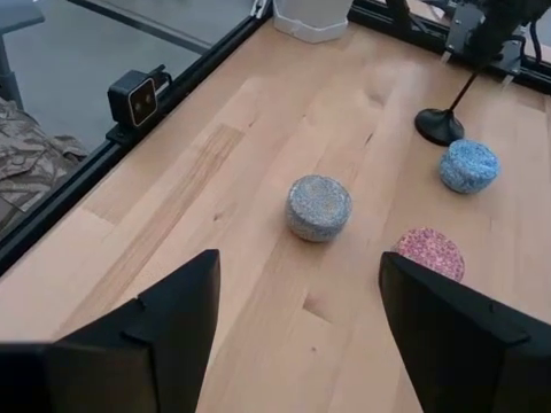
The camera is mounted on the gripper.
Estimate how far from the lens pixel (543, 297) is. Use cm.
38.0 cm
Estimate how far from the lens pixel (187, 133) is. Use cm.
43.3 cm
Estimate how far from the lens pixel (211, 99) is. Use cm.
47.7 cm
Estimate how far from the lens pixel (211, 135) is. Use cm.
43.7 cm
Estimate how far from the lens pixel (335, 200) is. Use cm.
36.0 cm
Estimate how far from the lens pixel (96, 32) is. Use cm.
187.5 cm
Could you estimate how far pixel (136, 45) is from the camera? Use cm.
186.4 cm
